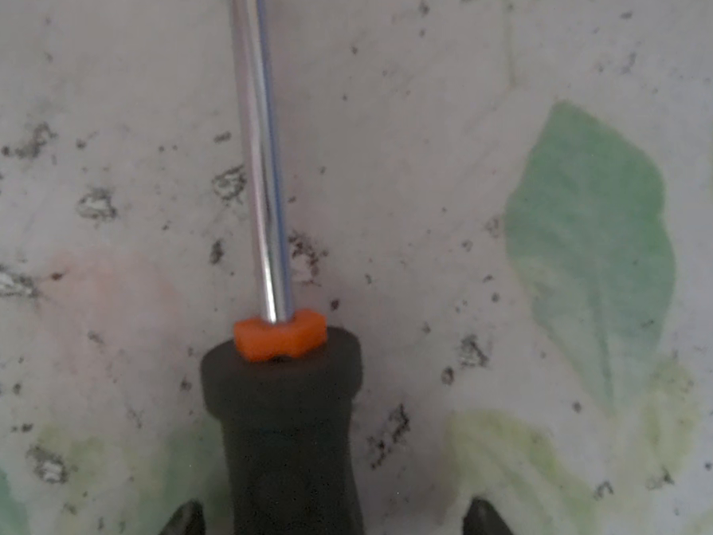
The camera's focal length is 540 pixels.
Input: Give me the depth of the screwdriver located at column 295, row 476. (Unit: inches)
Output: 3.2 inches
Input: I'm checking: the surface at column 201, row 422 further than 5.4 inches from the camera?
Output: no
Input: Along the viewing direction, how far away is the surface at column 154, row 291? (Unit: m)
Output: 0.093 meters
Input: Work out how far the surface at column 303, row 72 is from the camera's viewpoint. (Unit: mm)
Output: 88 millimeters
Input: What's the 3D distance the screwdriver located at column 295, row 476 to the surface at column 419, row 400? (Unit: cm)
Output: 3.0 centimeters
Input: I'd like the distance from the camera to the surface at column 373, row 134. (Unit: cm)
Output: 9.2 centimeters
